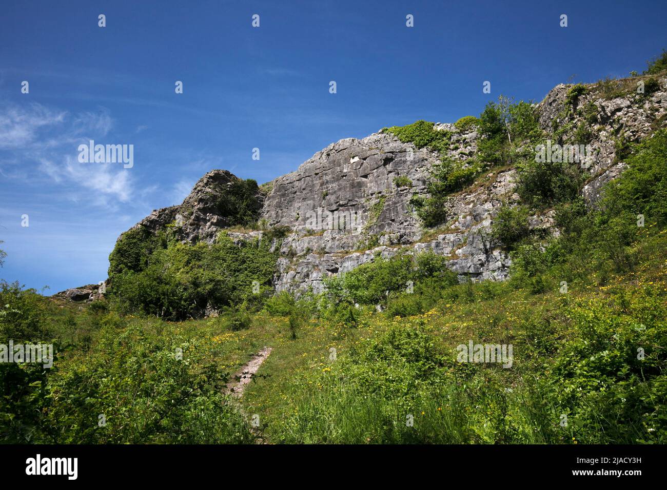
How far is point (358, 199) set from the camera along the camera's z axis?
37594 millimetres

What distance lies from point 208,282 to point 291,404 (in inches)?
1165

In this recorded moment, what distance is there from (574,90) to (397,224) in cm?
1752

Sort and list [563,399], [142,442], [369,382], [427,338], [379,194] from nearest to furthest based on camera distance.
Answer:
[142,442] < [563,399] < [369,382] < [427,338] < [379,194]

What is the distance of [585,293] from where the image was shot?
12.1 meters

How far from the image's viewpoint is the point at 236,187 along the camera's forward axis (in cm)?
4525

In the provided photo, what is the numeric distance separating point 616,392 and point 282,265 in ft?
111

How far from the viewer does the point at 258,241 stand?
1560 inches

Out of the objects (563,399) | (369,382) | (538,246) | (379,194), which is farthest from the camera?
(379,194)

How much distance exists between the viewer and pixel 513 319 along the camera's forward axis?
40.3 feet

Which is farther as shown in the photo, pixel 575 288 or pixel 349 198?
pixel 349 198

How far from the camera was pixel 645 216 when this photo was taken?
16078 mm

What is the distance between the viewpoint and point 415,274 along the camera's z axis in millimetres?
25641

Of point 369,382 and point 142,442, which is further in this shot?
point 369,382

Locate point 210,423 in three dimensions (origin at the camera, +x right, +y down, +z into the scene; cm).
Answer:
(-199, 287, 534)

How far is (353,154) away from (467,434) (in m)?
38.5

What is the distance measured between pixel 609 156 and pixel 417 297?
15.5 meters

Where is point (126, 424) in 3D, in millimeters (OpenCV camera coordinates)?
(-2497, 2169, 4008)

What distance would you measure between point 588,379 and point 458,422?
2079 millimetres

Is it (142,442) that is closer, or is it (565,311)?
(142,442)

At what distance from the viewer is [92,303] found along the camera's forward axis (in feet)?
112

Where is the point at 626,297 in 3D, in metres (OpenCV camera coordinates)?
(8.24, 1.47, 9.33)

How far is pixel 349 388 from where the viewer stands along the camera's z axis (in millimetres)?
7375
